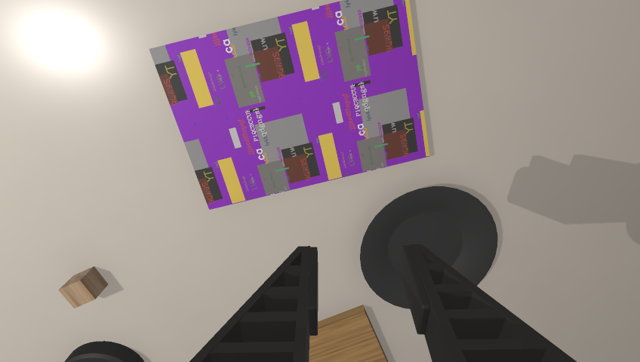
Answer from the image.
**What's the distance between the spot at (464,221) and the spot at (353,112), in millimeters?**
161 millimetres

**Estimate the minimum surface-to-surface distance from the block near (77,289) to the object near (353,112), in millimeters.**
138 millimetres

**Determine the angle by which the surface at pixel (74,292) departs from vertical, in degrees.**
90 degrees

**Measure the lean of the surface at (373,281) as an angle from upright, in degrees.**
77 degrees

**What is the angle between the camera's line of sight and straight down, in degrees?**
19 degrees

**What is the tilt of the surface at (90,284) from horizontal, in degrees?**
89 degrees

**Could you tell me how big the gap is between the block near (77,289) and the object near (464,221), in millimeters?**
261 millimetres

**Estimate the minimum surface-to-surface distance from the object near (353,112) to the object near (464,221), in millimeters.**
28 millimetres

